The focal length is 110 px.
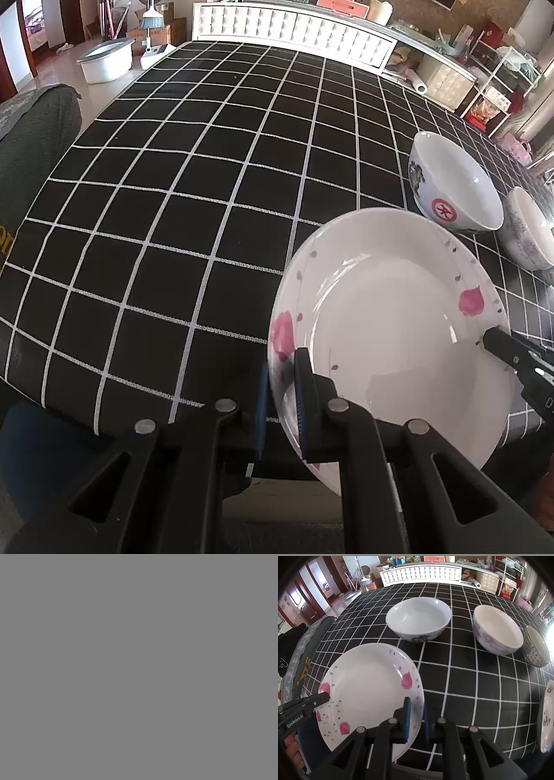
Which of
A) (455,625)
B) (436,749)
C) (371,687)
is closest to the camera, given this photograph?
(436,749)

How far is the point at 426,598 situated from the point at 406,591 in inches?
8.09

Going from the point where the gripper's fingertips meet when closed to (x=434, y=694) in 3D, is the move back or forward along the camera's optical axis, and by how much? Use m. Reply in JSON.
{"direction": "forward", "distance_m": 0.026}

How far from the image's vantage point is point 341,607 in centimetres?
143.9

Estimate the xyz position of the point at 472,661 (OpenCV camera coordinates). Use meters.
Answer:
(0.100, -0.021, 0.167)

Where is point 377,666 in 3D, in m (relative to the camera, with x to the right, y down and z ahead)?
(-0.062, -0.010, 0.160)

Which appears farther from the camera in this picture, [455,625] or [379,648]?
[455,625]

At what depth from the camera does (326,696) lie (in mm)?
137

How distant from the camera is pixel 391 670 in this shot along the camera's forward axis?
151 millimetres

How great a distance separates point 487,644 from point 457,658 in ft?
0.195

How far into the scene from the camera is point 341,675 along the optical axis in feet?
0.530

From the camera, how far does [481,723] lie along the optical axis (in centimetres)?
12.6

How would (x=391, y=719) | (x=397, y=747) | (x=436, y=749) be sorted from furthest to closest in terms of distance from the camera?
(x=436, y=749) → (x=397, y=747) → (x=391, y=719)

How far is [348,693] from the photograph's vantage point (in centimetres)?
15.5

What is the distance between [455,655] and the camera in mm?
176

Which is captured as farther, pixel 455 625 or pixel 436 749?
pixel 455 625

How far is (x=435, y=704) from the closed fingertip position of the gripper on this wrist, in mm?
35

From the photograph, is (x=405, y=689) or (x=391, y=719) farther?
(x=405, y=689)

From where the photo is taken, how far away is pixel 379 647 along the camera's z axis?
5.88 inches

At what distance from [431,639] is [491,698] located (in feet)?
0.461

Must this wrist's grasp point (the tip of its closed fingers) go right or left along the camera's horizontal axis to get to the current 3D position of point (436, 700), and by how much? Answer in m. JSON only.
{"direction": "right", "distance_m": 0.029}

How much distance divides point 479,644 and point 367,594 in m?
0.531

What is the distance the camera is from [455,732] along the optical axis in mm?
62

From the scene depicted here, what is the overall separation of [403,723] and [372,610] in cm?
34.1

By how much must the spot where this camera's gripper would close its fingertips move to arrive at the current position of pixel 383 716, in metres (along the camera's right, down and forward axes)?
(-0.047, 0.025, 0.006)

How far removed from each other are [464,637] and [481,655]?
5.0cm

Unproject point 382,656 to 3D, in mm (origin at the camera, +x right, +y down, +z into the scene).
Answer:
(-50, -25, 153)
